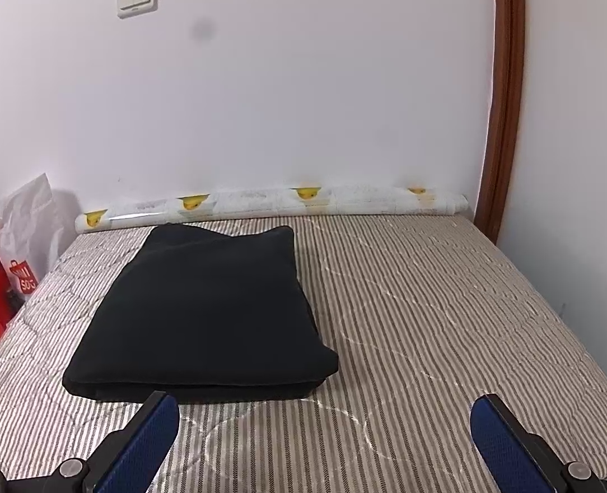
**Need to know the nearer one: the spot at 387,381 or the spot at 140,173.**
the spot at 387,381

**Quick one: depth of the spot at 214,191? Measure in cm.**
75.3 cm

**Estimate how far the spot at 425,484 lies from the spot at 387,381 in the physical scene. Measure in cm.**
12.1 cm

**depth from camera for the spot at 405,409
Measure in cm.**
30.2 cm

